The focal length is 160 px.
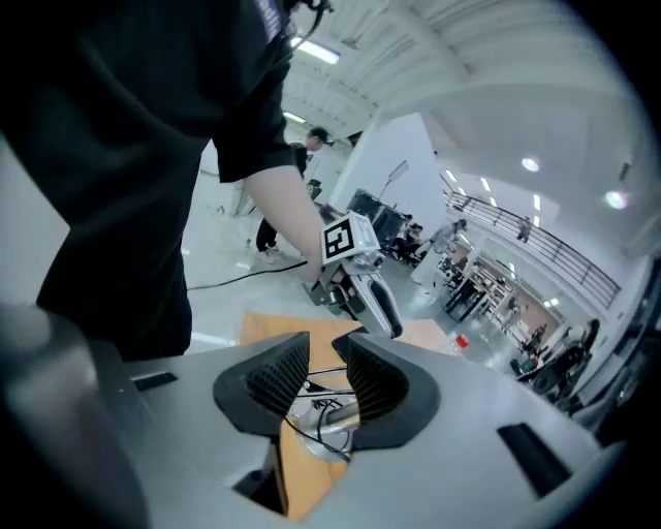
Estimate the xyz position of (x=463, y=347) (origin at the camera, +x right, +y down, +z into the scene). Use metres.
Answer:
(0.299, 0.199, 0.258)

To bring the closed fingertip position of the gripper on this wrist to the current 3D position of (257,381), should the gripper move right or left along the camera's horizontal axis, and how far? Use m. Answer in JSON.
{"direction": "left", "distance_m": 0.028}

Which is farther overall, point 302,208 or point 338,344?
point 338,344

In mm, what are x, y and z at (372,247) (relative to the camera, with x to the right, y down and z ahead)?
(68, -18, 243)

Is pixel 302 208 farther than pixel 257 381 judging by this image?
Yes

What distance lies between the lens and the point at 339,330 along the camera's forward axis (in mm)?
499

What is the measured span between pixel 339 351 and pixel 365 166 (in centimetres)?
288.0

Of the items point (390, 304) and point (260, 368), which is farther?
point (390, 304)

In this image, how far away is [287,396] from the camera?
75mm

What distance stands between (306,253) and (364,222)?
12.2 centimetres

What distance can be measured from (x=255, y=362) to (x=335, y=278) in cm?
18.3

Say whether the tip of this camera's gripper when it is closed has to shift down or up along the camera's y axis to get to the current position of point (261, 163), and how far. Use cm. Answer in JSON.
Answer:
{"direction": "up", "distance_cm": 23.0}

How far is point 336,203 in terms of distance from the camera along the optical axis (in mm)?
2678

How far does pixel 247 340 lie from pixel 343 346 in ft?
0.915

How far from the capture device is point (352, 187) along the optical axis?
2632mm

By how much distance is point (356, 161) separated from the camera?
238.6cm

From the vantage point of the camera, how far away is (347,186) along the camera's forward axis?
258.8cm

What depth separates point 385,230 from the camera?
11.214 ft

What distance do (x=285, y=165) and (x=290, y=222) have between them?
0.366 feet

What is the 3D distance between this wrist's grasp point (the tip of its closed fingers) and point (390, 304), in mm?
171

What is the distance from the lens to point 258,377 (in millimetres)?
60

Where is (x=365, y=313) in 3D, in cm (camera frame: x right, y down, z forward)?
(4.9, 7.6, 20.8)

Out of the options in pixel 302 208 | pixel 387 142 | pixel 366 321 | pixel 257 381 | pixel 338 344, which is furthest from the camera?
pixel 387 142

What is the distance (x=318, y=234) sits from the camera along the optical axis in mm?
287

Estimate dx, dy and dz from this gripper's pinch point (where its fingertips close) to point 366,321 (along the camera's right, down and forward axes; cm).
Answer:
(5.8, 3.6, 10.2)

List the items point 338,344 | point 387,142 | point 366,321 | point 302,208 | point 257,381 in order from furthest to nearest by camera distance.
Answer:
point 387,142 > point 338,344 > point 302,208 > point 366,321 > point 257,381

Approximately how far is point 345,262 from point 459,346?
1.095 ft
